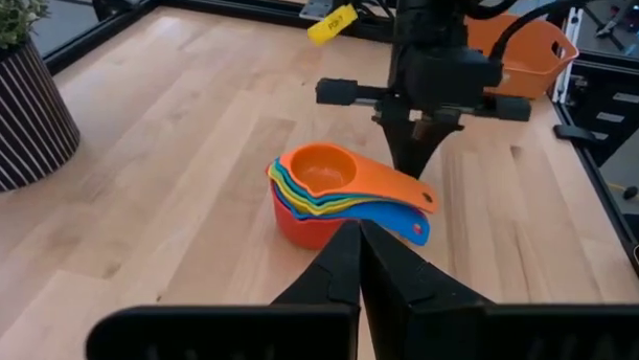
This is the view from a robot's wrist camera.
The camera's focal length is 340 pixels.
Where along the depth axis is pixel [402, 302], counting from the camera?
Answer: 0.060 meters
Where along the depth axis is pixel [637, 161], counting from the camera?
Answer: 1.743 meters
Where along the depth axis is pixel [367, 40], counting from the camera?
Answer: 0.634 meters
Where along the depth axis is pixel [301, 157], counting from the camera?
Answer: 0.300 meters
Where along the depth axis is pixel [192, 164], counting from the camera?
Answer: 0.373 meters
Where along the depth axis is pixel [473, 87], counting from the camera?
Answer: 0.232 meters
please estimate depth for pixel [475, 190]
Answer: 0.380 meters
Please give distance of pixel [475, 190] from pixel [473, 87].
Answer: 0.181 meters
